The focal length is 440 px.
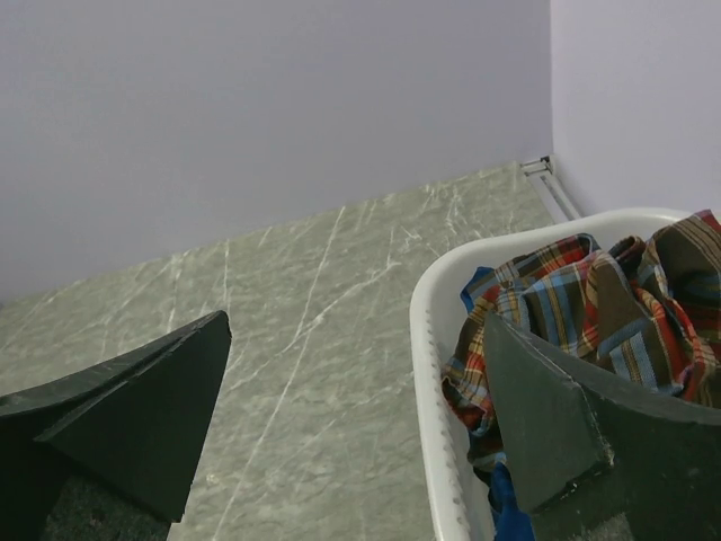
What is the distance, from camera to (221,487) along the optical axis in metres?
0.50

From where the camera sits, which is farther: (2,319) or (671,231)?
(2,319)

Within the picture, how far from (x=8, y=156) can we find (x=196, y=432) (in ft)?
2.87

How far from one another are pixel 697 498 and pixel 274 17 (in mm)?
713

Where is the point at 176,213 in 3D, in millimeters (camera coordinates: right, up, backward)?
(-368, 105, -840)

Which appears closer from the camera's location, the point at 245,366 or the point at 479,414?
the point at 479,414

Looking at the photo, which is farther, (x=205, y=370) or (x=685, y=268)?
(x=685, y=268)

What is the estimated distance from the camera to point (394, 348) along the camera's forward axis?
573 millimetres

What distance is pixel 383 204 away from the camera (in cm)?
81.0

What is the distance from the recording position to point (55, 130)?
28.38 inches

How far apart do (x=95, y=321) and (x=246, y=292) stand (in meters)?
0.31

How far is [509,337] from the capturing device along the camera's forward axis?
0.12 m

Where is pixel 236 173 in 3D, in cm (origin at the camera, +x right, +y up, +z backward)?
(-23.9, 17.1, -79.0)

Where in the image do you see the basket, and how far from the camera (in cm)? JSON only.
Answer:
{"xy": [433, 338], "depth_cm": 38.9}

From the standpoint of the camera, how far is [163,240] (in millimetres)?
882

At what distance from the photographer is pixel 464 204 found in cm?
74.4

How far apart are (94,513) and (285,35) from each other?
0.69m

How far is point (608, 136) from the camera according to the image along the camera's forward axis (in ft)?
1.82
